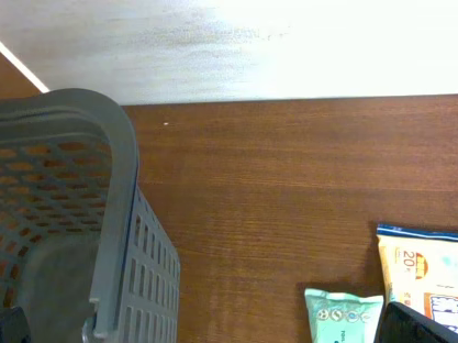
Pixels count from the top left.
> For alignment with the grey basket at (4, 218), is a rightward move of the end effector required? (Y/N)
N
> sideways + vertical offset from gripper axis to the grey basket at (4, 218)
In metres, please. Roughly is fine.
0.26 metres left, 0.15 metres down
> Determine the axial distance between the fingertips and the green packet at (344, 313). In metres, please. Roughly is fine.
0.23 metres
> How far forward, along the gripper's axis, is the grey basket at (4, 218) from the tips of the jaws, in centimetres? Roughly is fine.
32 centimetres
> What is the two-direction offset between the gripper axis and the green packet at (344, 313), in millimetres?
153 millimetres right, 218 millimetres down
